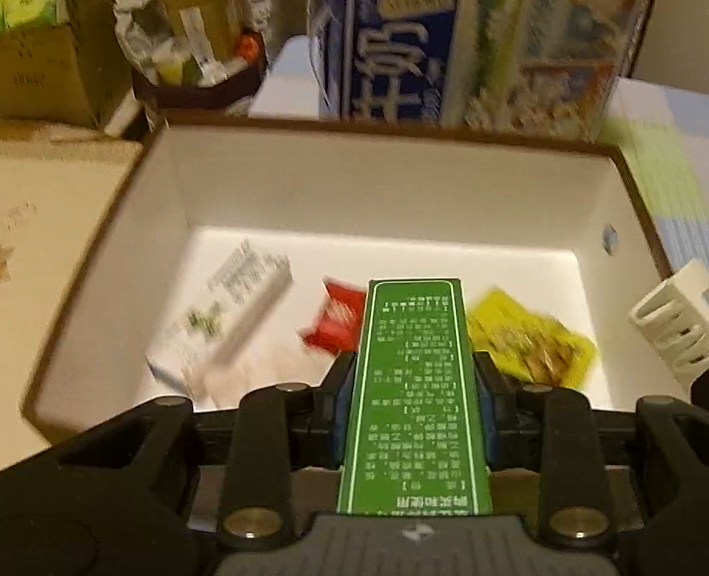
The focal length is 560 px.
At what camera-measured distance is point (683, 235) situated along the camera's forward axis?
0.47 metres

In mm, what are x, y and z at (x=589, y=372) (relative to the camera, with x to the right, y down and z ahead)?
(168, 64, 376)

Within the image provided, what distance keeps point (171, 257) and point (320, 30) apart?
22.5 cm

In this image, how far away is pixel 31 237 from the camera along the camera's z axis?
0.83m

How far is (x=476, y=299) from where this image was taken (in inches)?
16.62

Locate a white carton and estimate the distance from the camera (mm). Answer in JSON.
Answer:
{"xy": [230, 311], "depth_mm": 377}

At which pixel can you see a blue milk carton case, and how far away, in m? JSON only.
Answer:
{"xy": [476, 32], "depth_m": 0.402}

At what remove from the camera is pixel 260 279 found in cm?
39.6

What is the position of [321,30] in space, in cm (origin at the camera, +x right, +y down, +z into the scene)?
(-3.1, -21.3, 42.8)

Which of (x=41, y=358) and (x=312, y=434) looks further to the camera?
(x=41, y=358)

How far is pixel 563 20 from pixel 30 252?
2.760 ft

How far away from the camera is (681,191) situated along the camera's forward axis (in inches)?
20.17

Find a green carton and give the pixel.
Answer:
(417,390)

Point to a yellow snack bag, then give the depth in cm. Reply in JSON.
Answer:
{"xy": [536, 349], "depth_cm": 37.2}

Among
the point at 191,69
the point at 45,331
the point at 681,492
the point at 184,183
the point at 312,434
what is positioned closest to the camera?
the point at 681,492

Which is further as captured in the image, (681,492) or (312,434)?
(312,434)

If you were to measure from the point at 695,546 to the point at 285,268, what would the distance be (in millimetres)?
373

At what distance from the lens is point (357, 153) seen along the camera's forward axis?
389 mm

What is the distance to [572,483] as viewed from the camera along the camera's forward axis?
6.9 cm

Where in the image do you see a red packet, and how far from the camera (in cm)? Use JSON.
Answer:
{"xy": [338, 319], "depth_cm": 37.8}

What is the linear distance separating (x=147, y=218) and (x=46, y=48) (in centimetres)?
82.9

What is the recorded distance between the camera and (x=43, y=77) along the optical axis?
0.96m
